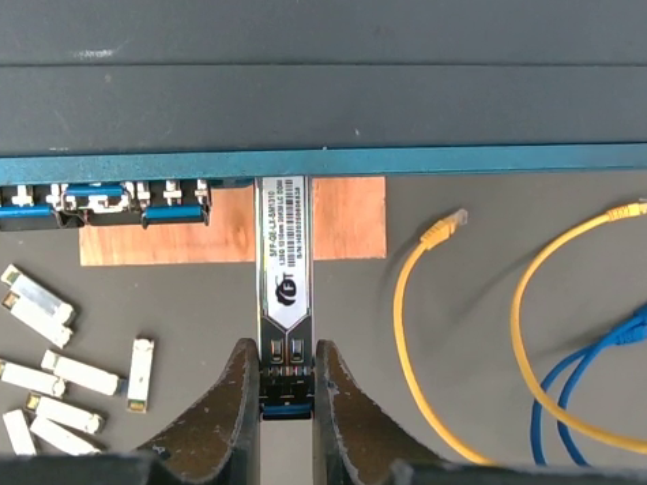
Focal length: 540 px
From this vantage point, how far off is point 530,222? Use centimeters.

42.7 cm

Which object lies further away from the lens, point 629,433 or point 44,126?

Point 629,433

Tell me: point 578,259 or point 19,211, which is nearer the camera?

Point 19,211

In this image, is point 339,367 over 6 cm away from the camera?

Yes

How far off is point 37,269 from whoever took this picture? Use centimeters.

37.4 cm

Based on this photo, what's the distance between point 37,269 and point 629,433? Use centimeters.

48.8 cm

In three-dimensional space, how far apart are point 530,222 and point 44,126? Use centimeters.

39.4 cm

